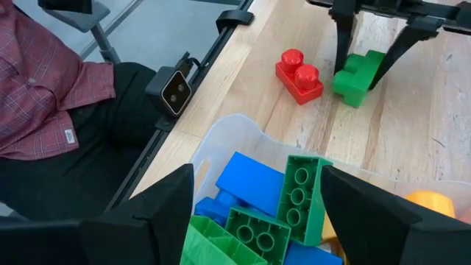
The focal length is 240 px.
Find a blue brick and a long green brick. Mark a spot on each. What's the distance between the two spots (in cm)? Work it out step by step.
Blue brick: at (251, 180), depth ≈ 21.5 cm
Long green brick: at (213, 246), depth ≈ 14.8 cm
Gap in the image plane ≈ 4.0 cm
Depth gap = 21.5 - 14.8 = 6.7 cm
Distance = √(gap in the image plane² + depth gap²) = √(4.0² + 6.7²) = 7.8 cm
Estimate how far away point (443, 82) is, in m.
0.274
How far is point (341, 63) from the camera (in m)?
0.281
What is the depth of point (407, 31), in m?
0.232
